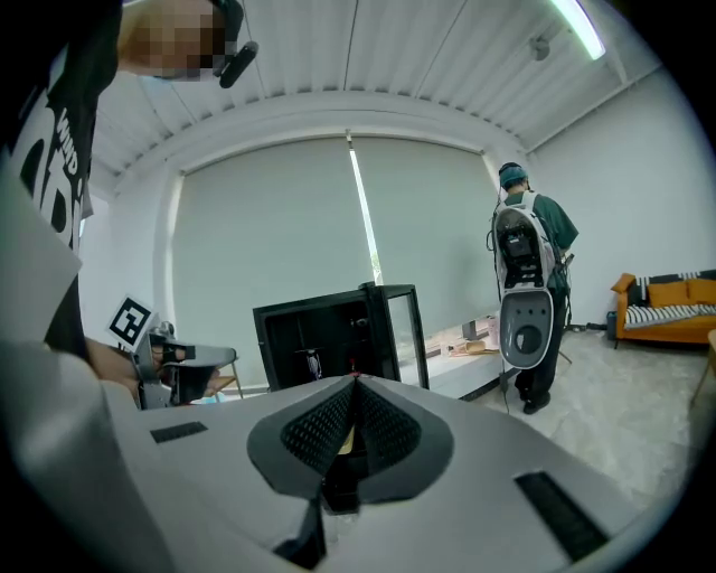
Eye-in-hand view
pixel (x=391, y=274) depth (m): 1.27
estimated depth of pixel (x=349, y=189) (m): 1.27
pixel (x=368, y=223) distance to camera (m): 1.28
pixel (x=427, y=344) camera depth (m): 1.33
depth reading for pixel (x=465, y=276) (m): 1.39
